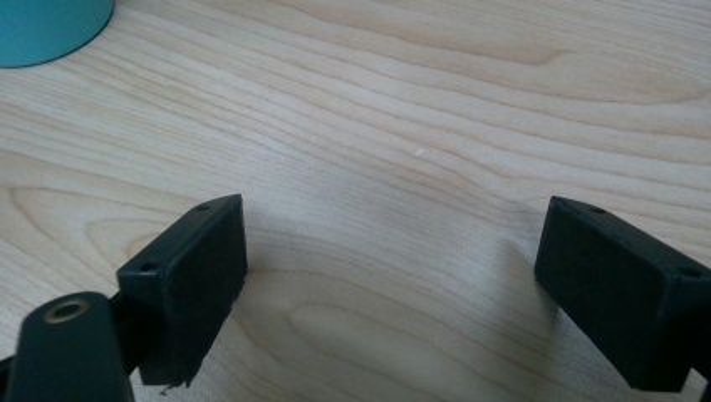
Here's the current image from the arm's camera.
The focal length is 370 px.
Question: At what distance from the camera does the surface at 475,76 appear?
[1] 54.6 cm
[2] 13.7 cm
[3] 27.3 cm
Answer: 2

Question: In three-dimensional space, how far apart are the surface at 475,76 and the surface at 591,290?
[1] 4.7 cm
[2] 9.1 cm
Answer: 2

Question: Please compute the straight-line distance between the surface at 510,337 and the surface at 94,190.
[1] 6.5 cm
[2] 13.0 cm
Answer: 2

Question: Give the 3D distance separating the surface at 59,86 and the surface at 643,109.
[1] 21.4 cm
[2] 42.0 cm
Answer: 1

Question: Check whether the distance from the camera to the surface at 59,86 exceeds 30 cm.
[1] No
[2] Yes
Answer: 1

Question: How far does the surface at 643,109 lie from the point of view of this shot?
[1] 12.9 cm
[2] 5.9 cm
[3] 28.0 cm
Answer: 1

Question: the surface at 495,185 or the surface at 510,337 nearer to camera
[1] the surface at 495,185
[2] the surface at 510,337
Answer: 2

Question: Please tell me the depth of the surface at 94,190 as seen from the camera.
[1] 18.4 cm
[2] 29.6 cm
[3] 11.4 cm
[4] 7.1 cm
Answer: 3

